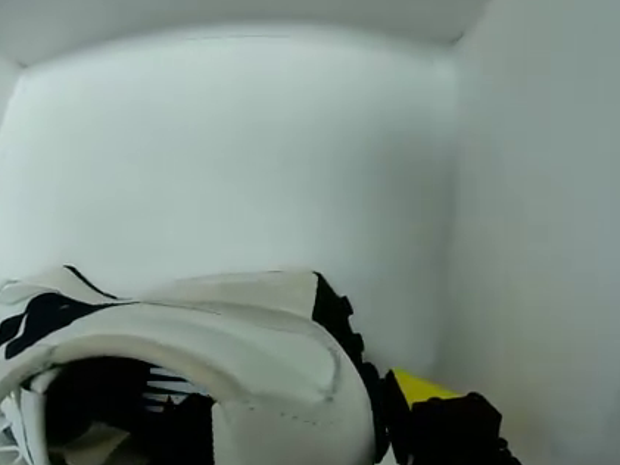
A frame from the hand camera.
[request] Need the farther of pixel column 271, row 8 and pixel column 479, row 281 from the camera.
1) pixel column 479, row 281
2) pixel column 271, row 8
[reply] 2)
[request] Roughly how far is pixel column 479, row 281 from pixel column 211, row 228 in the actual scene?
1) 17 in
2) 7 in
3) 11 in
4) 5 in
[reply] 4)
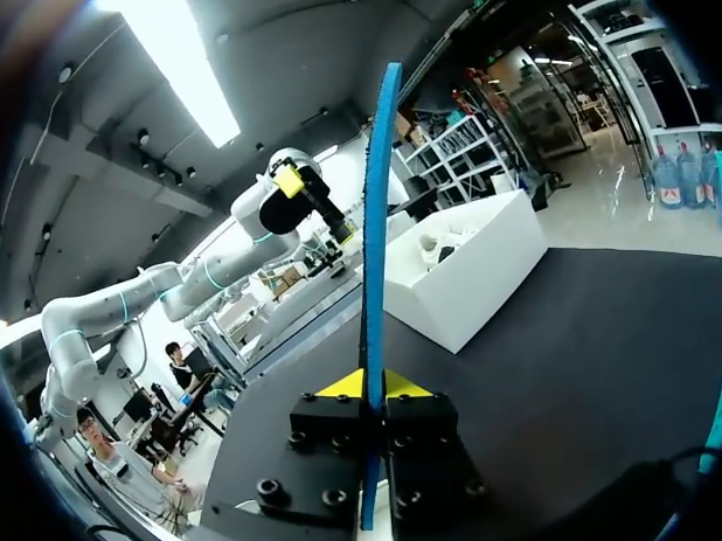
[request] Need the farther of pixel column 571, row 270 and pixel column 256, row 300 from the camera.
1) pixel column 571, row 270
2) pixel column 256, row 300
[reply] 2)
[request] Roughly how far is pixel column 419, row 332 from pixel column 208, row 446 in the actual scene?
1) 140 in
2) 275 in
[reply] 1)
